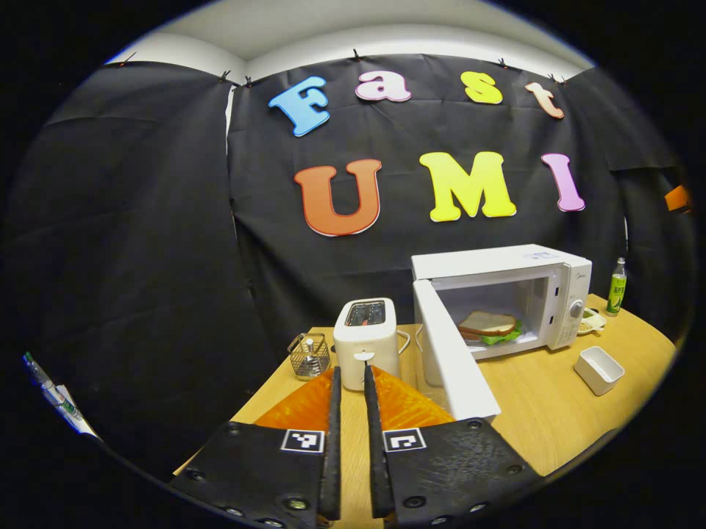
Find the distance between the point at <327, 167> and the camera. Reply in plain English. Close to 73.7cm.
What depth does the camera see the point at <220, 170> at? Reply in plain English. It's about 65.3cm away.
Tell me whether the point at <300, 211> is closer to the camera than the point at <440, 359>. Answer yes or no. no
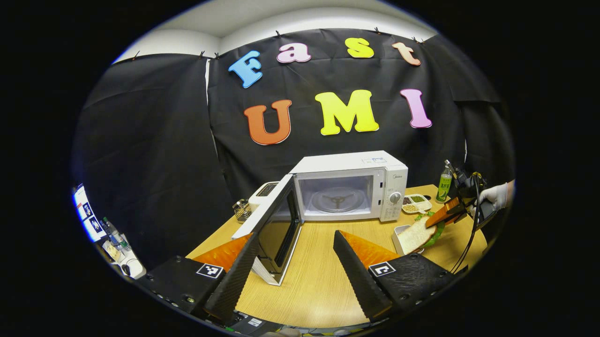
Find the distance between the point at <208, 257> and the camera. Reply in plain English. Close to 8.2cm.
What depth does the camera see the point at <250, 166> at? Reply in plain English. It's about 88.7cm away.
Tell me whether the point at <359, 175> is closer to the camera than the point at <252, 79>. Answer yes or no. yes
